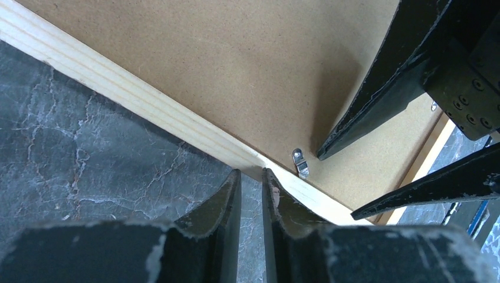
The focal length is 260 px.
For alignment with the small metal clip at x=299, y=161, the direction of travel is right.
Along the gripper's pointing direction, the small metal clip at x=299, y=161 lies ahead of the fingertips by 1.8 centimetres.
